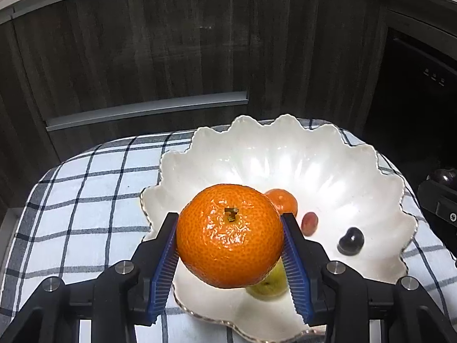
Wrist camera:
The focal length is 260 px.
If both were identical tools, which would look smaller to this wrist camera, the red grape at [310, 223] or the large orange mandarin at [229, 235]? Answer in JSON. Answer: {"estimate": "the red grape"}
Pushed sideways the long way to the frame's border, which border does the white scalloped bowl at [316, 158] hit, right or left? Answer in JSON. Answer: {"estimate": "left"}
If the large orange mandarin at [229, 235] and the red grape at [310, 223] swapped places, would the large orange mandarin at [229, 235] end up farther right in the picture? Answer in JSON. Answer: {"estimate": "yes"}
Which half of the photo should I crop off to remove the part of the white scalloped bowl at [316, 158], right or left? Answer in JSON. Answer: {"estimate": "right"}
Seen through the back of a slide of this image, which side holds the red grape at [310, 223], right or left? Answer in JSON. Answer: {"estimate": "left"}
